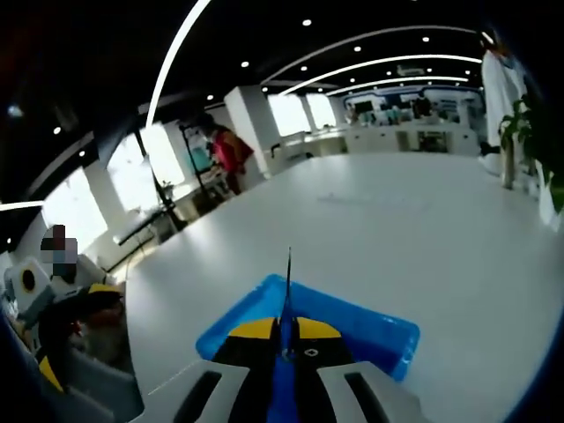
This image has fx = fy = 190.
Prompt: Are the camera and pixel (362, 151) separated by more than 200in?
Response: nope

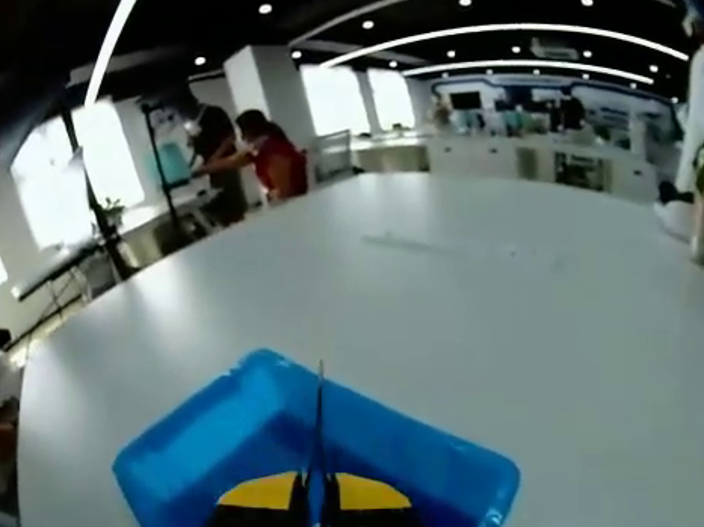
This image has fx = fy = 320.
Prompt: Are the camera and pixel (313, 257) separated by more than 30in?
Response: nope

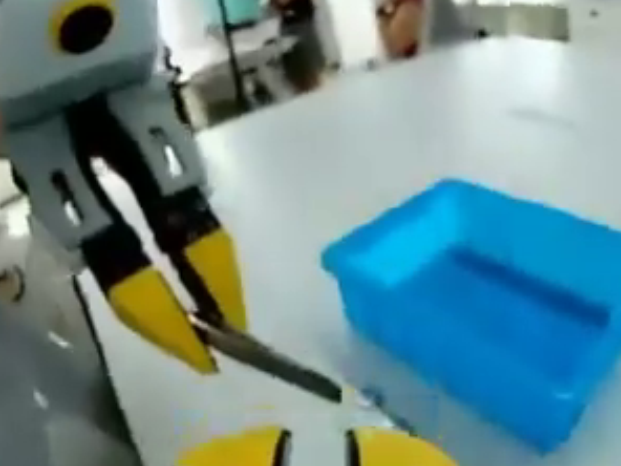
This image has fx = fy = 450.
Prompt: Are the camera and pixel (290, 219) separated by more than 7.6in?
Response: yep

